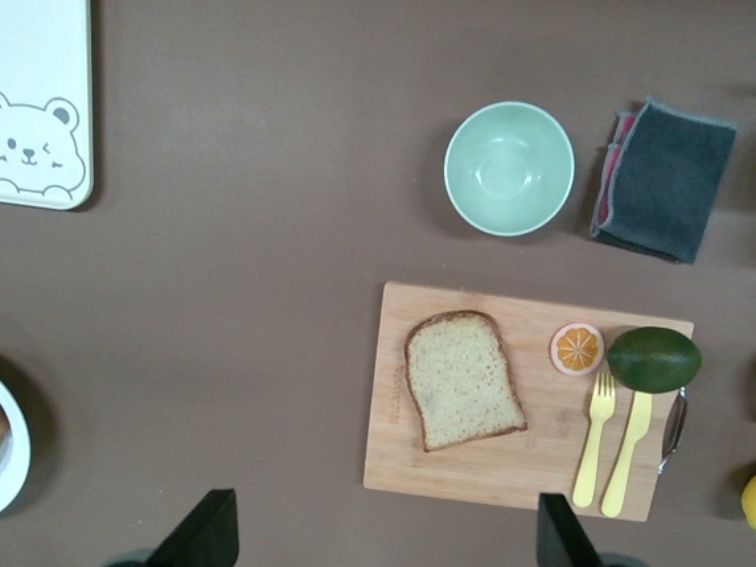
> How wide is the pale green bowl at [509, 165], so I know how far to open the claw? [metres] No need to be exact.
about 0.12 metres
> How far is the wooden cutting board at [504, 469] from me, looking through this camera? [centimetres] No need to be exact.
about 58 centimetres
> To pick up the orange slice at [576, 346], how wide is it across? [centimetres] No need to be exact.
about 6 centimetres
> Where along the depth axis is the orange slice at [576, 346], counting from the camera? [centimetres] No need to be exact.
about 54 centimetres
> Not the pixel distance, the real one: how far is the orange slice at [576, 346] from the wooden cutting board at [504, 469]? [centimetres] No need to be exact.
about 16 centimetres
